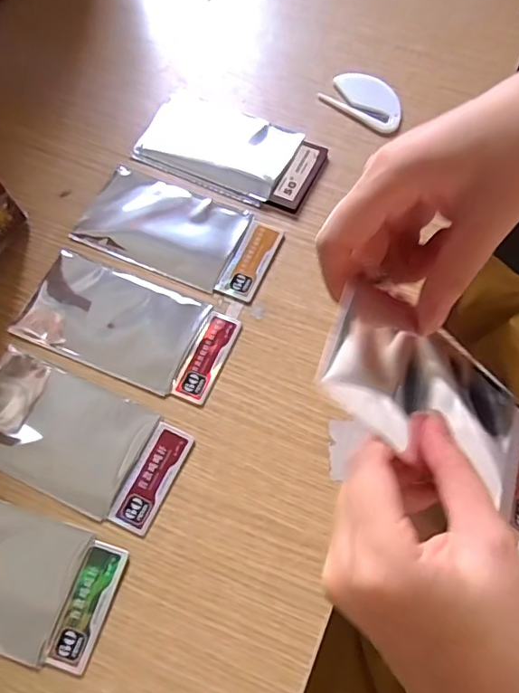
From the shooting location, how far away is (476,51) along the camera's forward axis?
18.04 inches

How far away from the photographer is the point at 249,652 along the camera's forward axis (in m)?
0.283

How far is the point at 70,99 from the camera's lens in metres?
0.449

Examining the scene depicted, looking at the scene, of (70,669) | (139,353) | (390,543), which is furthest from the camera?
(139,353)

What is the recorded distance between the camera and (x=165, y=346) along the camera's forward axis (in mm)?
357

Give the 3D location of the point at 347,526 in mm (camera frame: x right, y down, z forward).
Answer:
(34, 69, 192)

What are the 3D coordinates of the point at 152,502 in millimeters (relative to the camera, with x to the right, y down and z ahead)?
(-65, 96, 315)

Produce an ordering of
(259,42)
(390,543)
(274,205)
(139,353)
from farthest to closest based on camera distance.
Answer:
(259,42)
(274,205)
(139,353)
(390,543)

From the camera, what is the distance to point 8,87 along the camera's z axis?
0.450 metres

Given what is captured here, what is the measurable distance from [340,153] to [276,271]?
0.123 meters

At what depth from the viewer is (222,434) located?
0.331 meters

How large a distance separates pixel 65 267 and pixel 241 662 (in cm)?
28.6

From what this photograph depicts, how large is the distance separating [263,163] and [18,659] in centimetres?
38.2

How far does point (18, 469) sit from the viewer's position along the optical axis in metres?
0.329

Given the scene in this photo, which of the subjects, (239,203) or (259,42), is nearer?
(239,203)

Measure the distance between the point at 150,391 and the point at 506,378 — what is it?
0.369 m

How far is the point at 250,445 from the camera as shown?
32.8 cm

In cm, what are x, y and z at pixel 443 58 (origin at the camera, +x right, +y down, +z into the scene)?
(16.6, -26.0, 45.6)

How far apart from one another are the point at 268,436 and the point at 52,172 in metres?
0.275

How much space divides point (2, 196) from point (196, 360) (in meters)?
0.175

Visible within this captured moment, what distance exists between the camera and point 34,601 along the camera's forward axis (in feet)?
0.969

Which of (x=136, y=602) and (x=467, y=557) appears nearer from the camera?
(x=467, y=557)

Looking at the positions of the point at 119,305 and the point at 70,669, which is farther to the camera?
the point at 119,305
